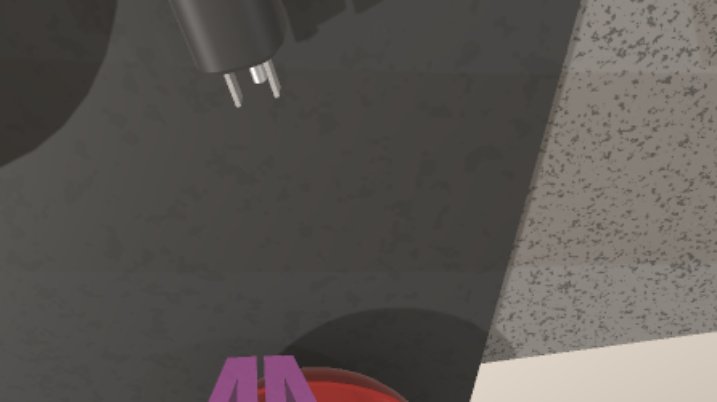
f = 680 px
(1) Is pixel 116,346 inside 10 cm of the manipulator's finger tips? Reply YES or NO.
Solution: NO
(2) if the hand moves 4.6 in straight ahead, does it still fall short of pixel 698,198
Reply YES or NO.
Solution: YES
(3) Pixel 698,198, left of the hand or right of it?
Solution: Right
